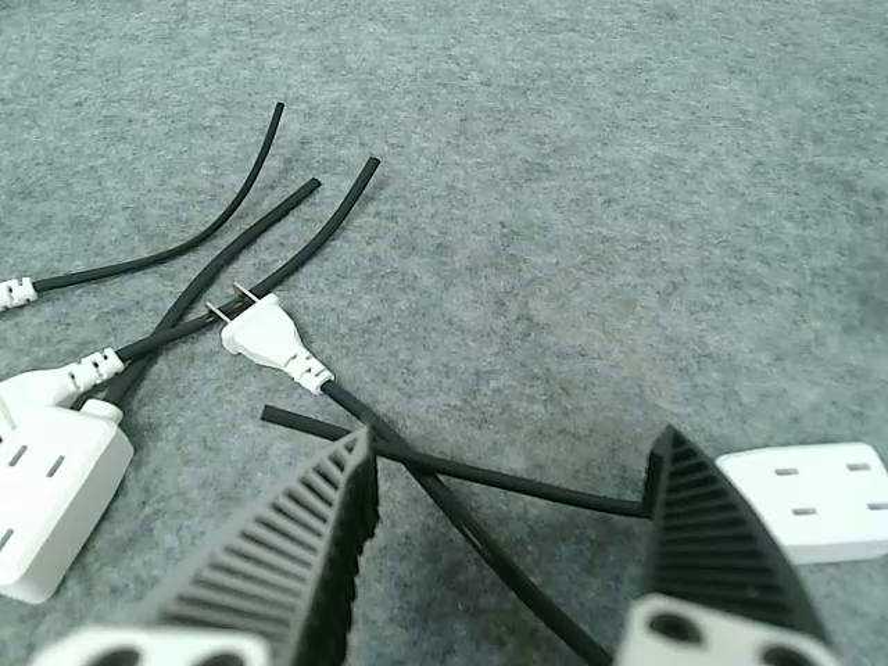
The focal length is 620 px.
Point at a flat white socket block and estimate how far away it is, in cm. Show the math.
Pixel: (812, 501)
Endpoints: (800, 445), (807, 564)
Apparent span = √((807 - 800)² + (564 - 445)²) = 119 px
Actual span ≈ 3.3 cm
Depth = focal length · actual span / apparent span = 620 · 3.3 / 119 = 17.2 cm
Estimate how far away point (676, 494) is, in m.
0.10
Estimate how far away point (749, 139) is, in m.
0.30
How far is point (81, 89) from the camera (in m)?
0.31
